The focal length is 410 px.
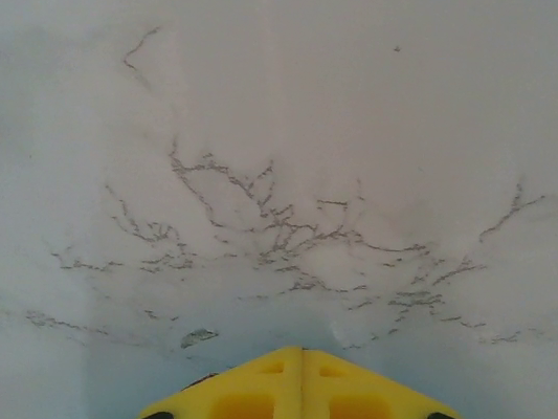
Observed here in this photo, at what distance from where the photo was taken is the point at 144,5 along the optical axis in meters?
0.106

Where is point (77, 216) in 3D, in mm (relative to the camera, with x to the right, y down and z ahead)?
(-62, 2, 131)

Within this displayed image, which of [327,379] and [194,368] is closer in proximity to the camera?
[327,379]

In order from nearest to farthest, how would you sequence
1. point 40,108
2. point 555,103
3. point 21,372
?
point 555,103, point 40,108, point 21,372

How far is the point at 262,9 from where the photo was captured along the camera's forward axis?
0.101m

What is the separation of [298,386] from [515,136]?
0.255 feet

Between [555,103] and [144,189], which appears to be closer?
[555,103]

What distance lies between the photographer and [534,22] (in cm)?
9.0

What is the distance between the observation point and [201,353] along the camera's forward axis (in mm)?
139

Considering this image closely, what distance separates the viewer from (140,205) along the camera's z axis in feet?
0.410

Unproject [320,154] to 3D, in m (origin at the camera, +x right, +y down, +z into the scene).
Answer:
(0.011, -0.015, 0.109)

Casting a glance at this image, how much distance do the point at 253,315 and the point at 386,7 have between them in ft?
0.308

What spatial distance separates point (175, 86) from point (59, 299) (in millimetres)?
85

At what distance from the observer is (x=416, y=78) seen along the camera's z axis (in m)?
0.099

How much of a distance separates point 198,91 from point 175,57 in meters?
0.010

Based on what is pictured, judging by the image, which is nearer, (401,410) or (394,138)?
(401,410)

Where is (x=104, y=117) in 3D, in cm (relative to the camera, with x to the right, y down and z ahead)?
(-4.9, -2.6, 11.8)

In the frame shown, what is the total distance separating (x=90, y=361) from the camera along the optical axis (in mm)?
150

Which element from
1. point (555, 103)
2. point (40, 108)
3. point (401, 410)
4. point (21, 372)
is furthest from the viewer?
point (21, 372)

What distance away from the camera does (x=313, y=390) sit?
7.1cm

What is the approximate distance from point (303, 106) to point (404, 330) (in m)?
0.072

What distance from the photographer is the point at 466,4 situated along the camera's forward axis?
0.301ft

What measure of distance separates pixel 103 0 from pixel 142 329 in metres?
0.099
